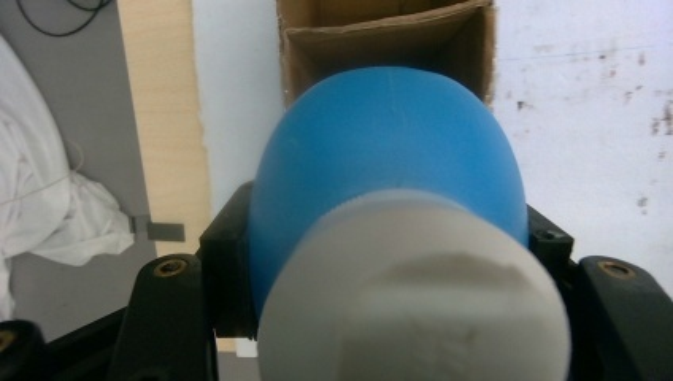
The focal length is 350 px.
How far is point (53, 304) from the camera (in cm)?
124.2
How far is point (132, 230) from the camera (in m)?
1.131
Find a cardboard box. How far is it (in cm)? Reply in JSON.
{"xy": [342, 35], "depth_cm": 16.8}
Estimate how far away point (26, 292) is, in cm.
124.3
